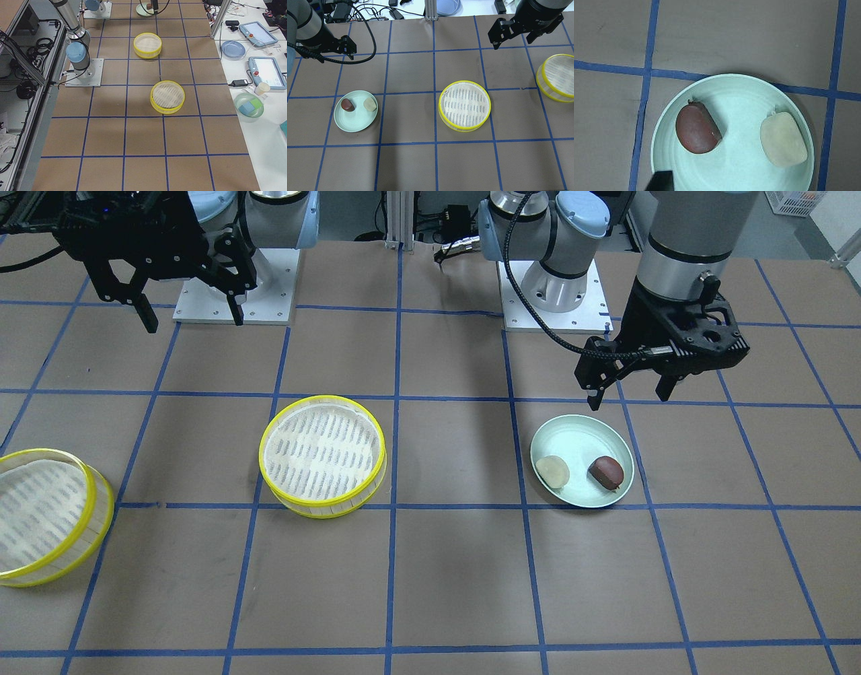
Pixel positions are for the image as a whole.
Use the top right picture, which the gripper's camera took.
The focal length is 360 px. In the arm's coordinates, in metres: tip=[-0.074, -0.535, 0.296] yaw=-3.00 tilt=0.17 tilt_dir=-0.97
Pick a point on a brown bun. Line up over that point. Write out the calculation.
Brown bun: at (697, 128)
Where the gripper would land: (782, 106)
Gap right in the picture: about -0.102 m
Gap up in the picture: about -0.022 m
Picture right, in the arm's axes = (cos(yaw), sin(yaw)) = (cos(-3.00), sin(-3.00)) = (-0.990, -0.141)
Picture up, in the arm's axes = (-sin(yaw), cos(yaw)) = (0.141, -0.990)
Move = gap right * picture right + gap up * picture up = -0.102 * (-0.990, -0.141) + (-0.022) * (0.141, -0.990) = (0.098, 0.036) m
New position = tip + move = (-0.074, -0.535) + (0.098, 0.036) = (0.024, -0.499) m
Length of the move = sqrt(0.098^2 + 0.036^2) = 0.104 m
Lined up before moving (within 0.02 m)? 0.104 >= 0.02, so no
